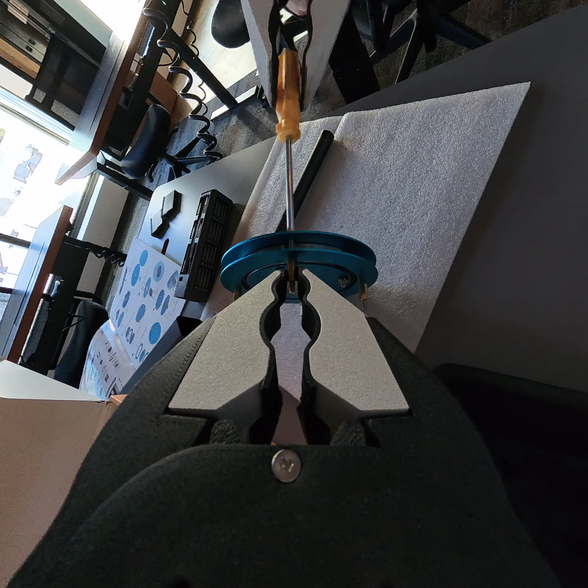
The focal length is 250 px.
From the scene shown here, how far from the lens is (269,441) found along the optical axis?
238 millimetres

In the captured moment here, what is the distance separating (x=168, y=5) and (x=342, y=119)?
1.79m

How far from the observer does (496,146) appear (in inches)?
7.58

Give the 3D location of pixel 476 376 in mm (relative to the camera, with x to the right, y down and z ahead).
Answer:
(116, 52, 156)

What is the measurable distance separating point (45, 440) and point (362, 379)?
390 mm

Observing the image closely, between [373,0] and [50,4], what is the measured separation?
358.5 cm

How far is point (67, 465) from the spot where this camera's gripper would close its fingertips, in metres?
0.37

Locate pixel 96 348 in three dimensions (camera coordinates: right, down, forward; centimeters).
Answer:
(-44.1, 12.2, 55.2)

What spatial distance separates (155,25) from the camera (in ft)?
4.12

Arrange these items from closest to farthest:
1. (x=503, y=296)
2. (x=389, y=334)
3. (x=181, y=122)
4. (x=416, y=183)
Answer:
(x=389, y=334), (x=503, y=296), (x=416, y=183), (x=181, y=122)

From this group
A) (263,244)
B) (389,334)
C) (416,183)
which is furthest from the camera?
(416,183)

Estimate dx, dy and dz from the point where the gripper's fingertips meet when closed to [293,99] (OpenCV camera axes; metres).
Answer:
(0.000, -0.113, 0.010)

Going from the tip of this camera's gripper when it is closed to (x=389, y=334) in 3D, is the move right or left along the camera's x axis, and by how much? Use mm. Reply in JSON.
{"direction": "right", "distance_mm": 35}

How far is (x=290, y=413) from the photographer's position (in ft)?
0.80

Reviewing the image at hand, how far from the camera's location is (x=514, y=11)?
0.89 m

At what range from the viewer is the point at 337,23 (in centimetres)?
15.1

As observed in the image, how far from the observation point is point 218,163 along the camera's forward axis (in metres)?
0.47

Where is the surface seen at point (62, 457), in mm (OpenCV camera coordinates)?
(-272, 192, 289)

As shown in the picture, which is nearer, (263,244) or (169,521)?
(169,521)

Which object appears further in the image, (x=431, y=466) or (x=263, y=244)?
(x=263, y=244)

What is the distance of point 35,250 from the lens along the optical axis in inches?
49.13

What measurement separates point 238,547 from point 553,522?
17.2cm

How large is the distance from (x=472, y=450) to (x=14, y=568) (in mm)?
525

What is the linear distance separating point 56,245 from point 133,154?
1.03 m

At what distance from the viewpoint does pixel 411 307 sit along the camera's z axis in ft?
0.66

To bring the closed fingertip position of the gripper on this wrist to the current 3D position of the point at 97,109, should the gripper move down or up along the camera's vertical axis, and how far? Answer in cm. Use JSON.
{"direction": "up", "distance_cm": 87.9}

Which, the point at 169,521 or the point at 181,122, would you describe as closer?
the point at 169,521
